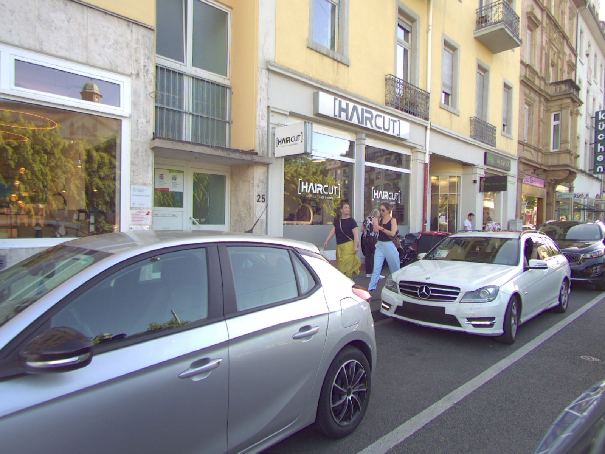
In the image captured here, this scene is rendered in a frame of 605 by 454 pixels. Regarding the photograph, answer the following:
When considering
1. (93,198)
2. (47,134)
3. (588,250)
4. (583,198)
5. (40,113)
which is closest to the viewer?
(40,113)

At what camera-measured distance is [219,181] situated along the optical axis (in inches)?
335

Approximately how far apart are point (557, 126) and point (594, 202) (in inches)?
463

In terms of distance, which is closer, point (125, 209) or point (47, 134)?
point (125, 209)

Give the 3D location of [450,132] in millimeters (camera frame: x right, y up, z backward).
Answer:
(5174, 3198, -13573)

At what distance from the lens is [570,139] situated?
2157 cm

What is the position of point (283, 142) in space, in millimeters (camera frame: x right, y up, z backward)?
(-422, 1693, -7780)

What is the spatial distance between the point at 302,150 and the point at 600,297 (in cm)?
687

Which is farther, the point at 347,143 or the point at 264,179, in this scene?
the point at 347,143

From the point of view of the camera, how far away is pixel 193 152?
6796mm

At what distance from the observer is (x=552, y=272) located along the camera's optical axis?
6303mm

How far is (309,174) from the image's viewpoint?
53.1ft

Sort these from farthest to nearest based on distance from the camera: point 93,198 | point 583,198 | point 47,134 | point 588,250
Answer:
point 583,198 → point 47,134 → point 588,250 → point 93,198

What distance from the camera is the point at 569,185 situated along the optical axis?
2579 centimetres

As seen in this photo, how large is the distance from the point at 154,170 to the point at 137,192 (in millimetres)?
1130

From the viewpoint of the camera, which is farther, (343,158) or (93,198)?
(343,158)

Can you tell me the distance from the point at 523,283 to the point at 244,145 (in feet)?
17.9

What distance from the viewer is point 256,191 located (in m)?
7.65

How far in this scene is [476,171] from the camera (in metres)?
15.7

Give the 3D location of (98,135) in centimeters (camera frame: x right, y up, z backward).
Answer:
(-411, 178, -726)

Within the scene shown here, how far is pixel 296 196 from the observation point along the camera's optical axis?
15.7 meters

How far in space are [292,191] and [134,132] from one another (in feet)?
32.5

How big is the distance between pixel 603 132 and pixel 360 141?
30.0 m
